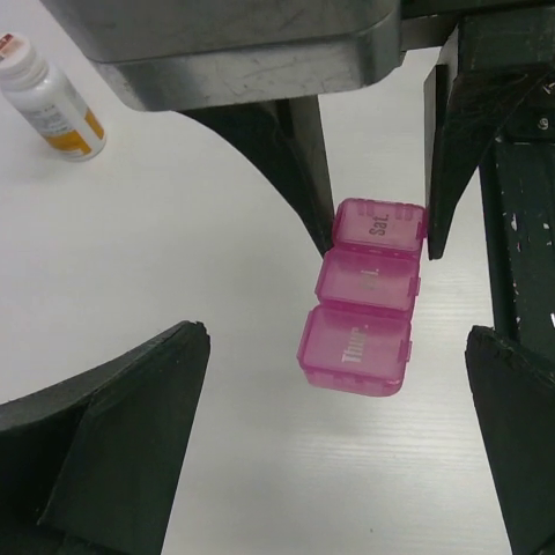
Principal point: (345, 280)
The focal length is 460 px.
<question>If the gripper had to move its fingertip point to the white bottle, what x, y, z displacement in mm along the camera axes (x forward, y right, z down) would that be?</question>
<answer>209, -245, -173</answer>
